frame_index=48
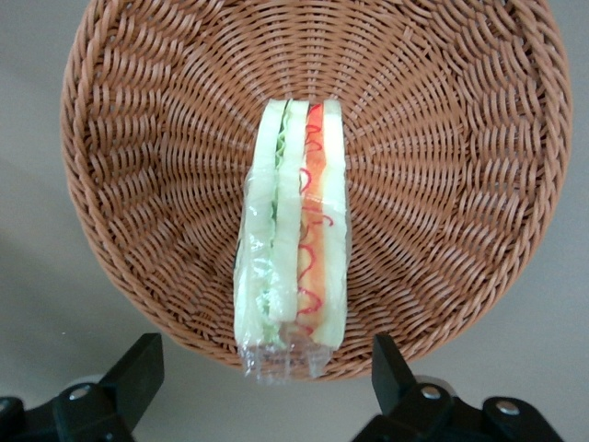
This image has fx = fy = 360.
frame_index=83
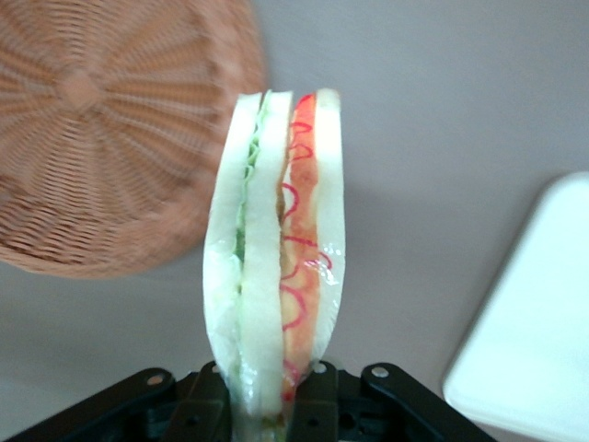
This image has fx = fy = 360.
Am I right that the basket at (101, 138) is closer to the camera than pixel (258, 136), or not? no
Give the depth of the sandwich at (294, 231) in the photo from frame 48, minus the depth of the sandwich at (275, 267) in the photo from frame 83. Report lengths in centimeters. 6.4 cm
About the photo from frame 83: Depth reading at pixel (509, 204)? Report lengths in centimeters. 31.8 cm
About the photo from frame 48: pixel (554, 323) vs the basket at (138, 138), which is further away pixel (554, 323)
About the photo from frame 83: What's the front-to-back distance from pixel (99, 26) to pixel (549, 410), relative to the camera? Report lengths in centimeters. 10.7 cm
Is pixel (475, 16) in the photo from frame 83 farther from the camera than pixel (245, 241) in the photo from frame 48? yes
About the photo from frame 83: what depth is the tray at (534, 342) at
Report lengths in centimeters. 35.5 cm
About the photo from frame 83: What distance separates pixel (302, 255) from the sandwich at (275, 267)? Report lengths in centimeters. 0.9 cm
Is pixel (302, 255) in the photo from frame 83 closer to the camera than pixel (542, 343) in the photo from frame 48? yes
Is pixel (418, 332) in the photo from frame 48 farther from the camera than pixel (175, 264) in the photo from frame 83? no
